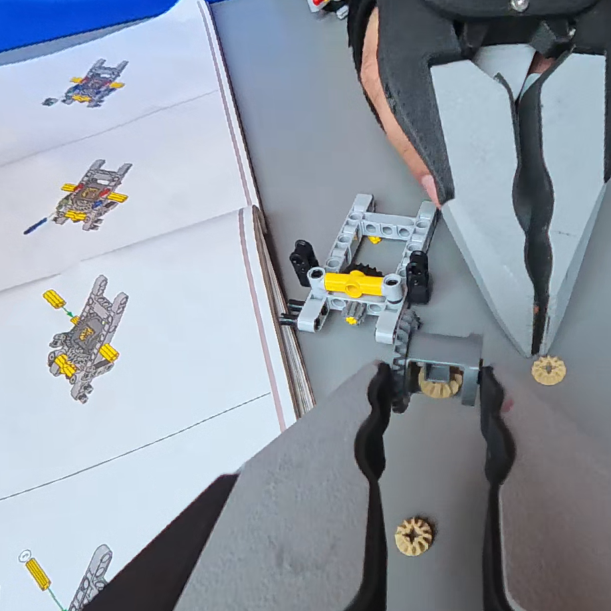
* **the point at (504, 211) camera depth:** 185 mm
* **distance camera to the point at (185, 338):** 252 mm
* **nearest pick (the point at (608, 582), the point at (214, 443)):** the point at (608, 582)
